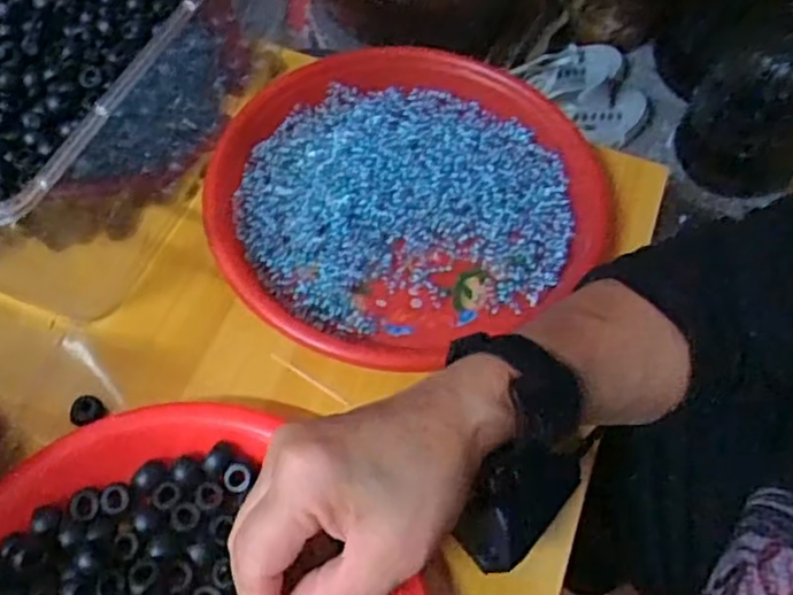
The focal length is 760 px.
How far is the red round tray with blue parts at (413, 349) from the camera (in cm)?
47.4
